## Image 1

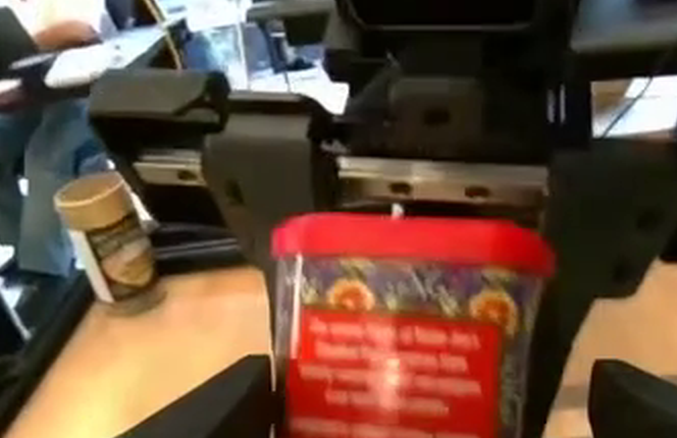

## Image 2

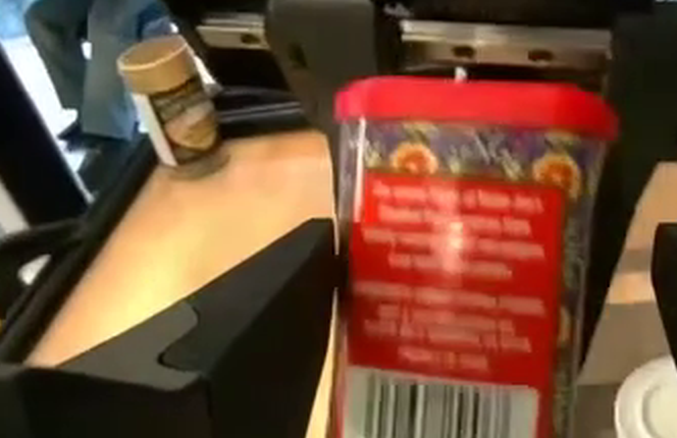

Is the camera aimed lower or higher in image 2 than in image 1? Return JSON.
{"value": "lower"}

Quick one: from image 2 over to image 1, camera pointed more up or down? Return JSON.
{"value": "up"}

